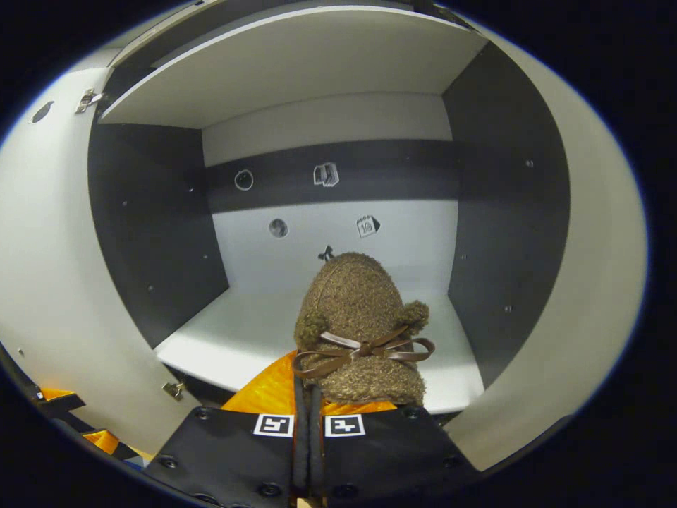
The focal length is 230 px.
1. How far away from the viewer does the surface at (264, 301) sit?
16.8 inches
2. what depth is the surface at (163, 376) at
9.5 inches
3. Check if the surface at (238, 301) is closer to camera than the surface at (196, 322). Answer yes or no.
No
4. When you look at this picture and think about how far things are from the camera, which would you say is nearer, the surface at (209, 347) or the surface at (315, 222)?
The surface at (209, 347)
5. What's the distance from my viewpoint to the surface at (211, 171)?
15.7 inches
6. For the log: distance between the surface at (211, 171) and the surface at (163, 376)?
18.6 inches
